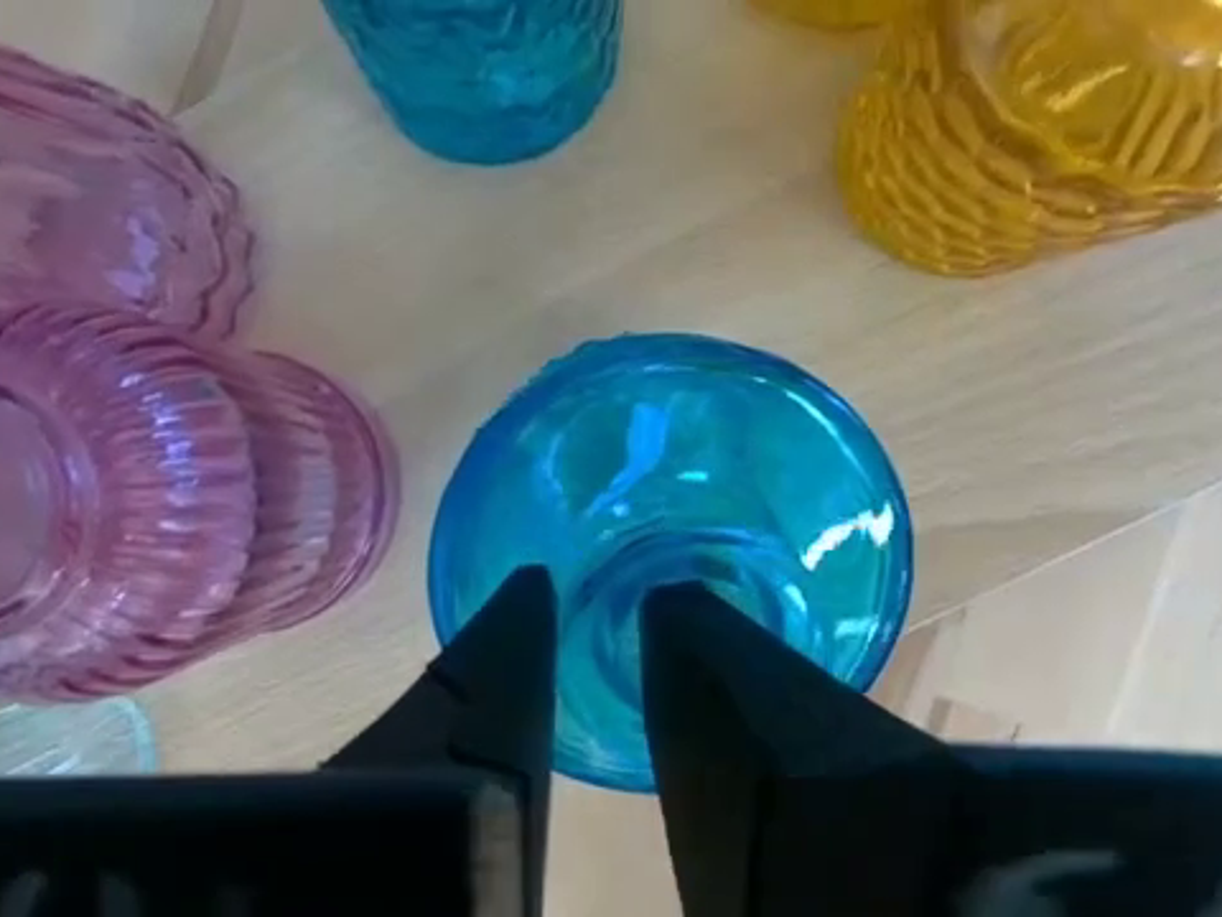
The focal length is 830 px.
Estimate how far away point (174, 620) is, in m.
0.125
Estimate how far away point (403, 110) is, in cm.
18.3
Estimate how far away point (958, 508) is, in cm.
19.4
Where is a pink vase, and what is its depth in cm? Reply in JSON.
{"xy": [57, 510], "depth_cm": 10.9}
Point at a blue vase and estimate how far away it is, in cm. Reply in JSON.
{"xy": [487, 67], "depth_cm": 15.8}
